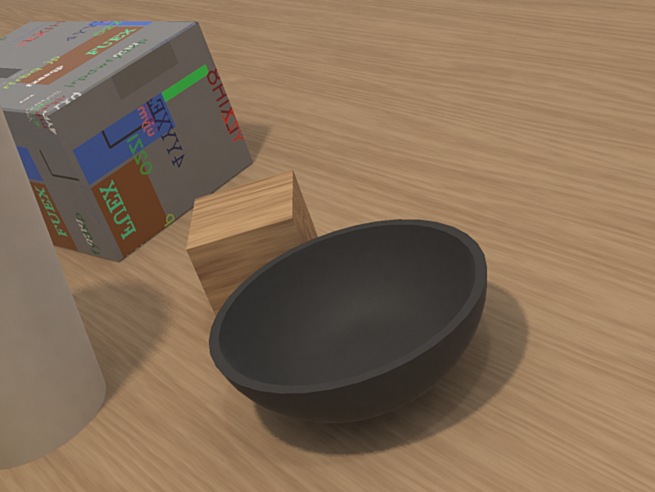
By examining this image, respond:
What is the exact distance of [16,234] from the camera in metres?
0.320

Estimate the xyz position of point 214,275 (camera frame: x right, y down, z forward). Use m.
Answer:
(-0.036, 0.009, 0.358)

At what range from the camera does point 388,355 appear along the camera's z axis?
32.5 cm

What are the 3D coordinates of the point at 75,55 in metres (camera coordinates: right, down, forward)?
(-0.104, -0.079, 0.466)

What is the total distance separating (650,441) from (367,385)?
6.9 cm

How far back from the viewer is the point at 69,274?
44.8 centimetres

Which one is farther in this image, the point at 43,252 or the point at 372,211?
the point at 372,211

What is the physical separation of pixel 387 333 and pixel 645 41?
0.203m

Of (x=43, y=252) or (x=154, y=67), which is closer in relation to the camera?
(x=43, y=252)

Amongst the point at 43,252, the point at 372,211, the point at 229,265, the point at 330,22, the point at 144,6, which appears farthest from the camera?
the point at 144,6

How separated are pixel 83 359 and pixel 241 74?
0.883ft

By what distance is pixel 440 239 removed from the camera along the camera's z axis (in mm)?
331

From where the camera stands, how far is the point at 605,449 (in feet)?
0.889

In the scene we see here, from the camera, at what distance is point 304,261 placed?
34.7cm

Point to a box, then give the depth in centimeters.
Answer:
[117, 127], 43.3 centimeters

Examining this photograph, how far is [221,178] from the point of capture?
47.2 centimetres

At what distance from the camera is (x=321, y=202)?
0.432 meters

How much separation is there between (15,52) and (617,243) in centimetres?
28.9
